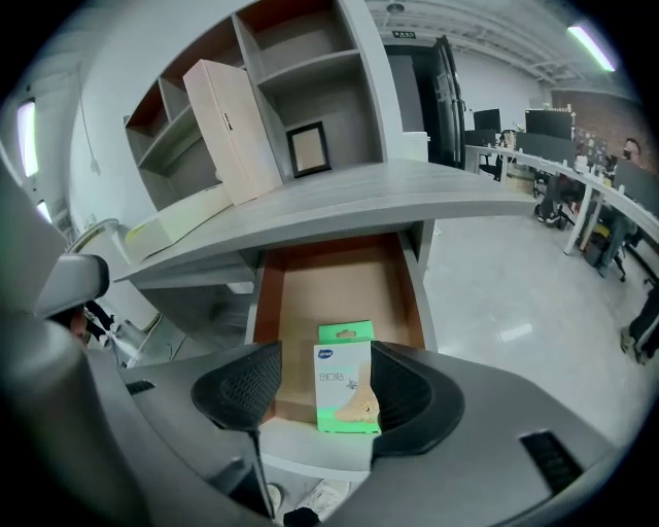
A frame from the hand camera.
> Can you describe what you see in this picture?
I see my black gripper fingers around a green-and-white box in front of an open desk drawer, with shelves above the desk and an office with people and monitors in the background.
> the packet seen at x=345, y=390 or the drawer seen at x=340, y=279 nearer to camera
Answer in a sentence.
It looks like the packet is nearer.
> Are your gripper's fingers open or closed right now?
Partly open, around a box
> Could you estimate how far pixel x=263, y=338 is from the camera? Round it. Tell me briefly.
Roughly 16cm from the viewpoint.
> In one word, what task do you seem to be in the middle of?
Grasping
